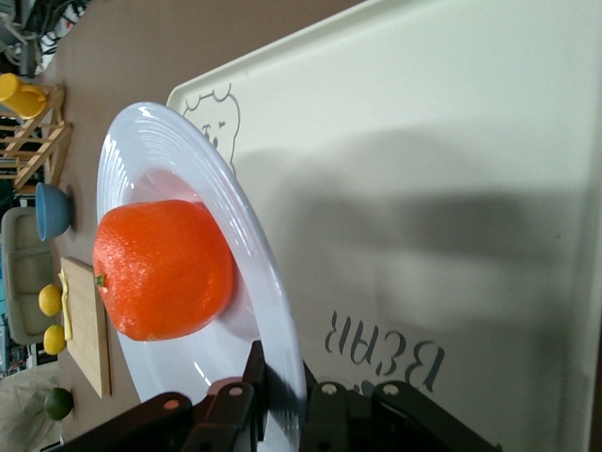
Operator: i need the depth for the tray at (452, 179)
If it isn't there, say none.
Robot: 0.178 m
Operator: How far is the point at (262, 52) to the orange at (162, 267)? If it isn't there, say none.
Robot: 0.187 m
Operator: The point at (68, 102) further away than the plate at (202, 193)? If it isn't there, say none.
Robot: Yes
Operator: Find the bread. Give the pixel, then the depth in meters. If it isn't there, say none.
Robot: none
